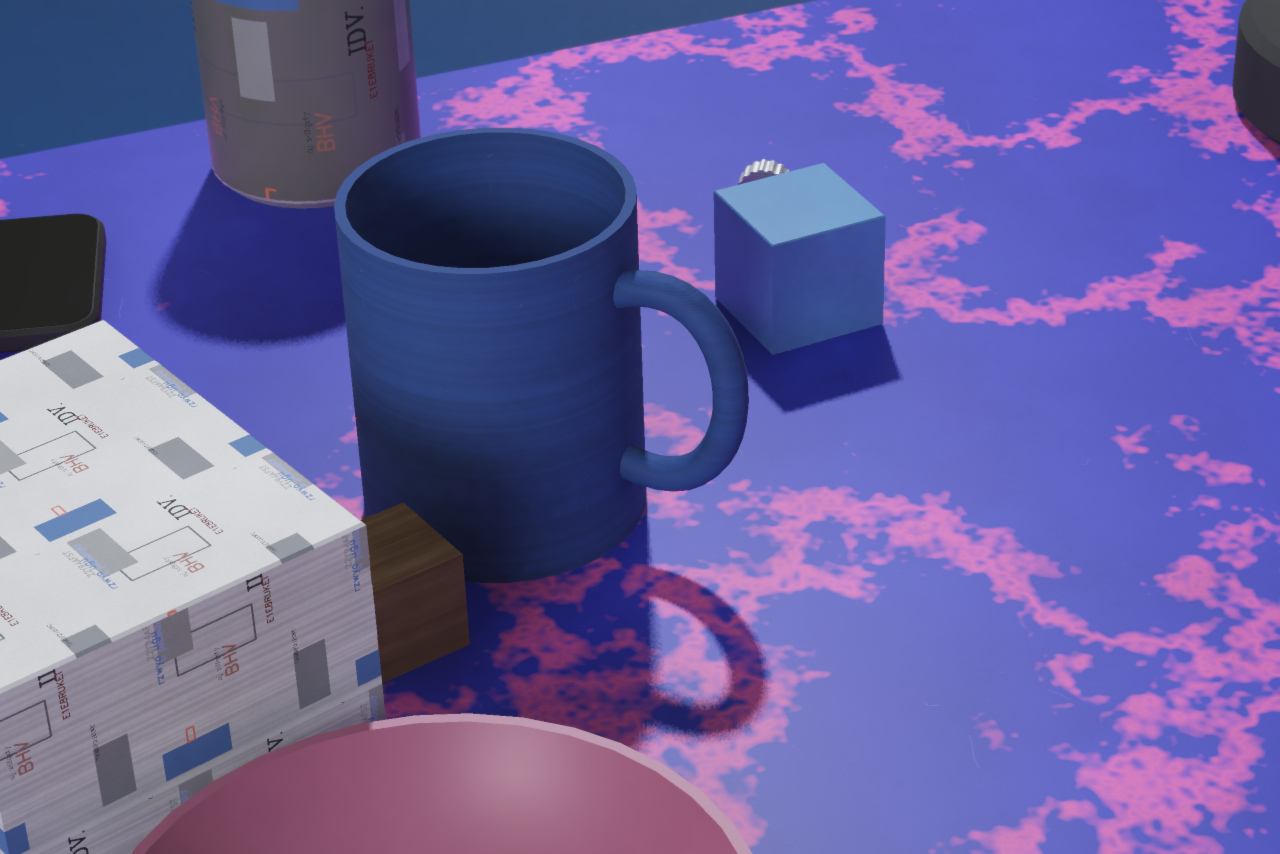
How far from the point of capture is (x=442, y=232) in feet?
2.65

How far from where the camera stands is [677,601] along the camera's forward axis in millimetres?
772

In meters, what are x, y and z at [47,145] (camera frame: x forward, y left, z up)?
(2.713, 0.574, 0.273)

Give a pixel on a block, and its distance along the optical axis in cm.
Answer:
[799,258], 86.2 cm

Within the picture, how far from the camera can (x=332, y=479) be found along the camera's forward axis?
2.712 ft

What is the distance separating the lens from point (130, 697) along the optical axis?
25.31 inches

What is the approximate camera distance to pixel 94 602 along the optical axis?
644 mm

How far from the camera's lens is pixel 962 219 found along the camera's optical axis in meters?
0.95

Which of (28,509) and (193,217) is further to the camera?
(193,217)

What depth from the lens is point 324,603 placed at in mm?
670

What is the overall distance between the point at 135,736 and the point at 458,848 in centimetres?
8.2

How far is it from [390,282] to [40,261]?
0.750ft

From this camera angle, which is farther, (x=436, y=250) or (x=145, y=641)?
(x=436, y=250)

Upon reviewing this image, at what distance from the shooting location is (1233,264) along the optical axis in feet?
3.00

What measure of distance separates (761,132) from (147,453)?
367 millimetres

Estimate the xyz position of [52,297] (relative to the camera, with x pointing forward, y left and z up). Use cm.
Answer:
(90.3, 18.9, 4.2)

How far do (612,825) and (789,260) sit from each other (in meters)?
0.25

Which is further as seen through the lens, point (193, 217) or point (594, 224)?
point (193, 217)
